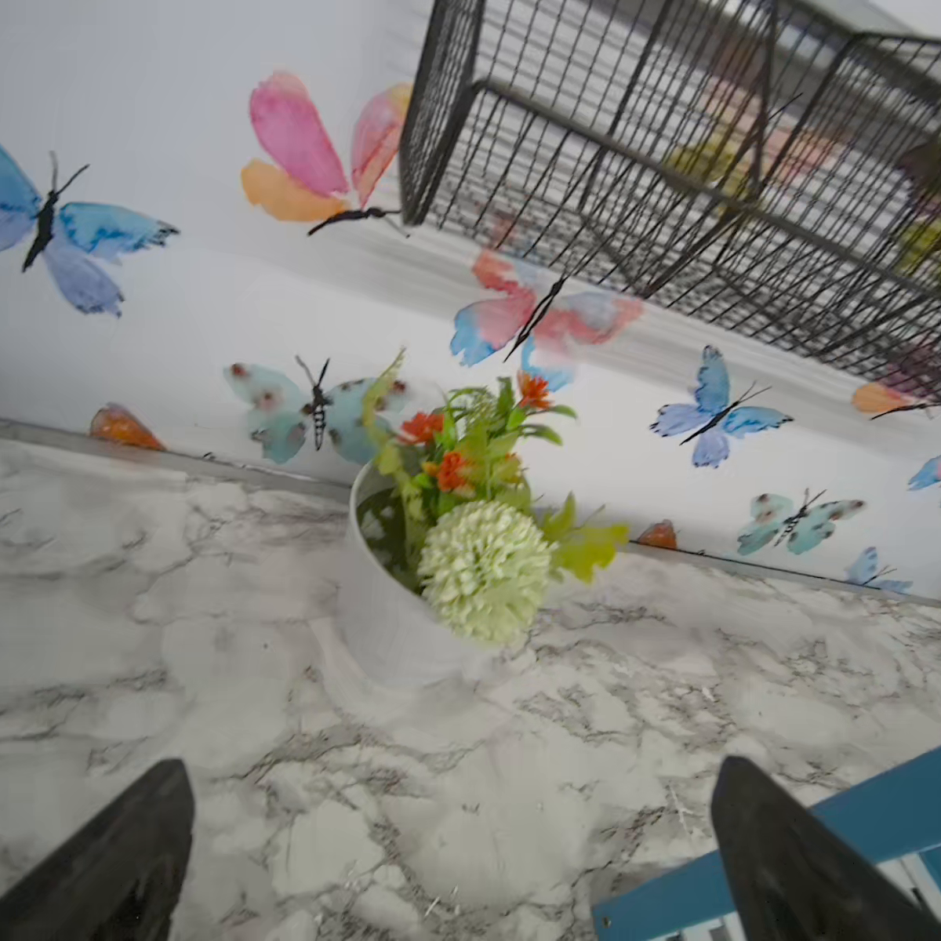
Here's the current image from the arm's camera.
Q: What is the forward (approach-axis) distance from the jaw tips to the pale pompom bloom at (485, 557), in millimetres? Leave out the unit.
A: 141
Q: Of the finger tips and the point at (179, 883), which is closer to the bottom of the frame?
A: the point at (179, 883)
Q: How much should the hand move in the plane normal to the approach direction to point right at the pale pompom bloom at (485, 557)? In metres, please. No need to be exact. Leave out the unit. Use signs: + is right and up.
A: 0.02, -0.05
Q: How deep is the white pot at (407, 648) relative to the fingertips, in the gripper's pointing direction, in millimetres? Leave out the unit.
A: 171
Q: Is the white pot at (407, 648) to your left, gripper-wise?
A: yes
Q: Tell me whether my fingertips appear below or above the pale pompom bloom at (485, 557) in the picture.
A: below
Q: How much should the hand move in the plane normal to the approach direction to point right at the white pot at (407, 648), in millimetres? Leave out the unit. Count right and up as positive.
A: -21, -134
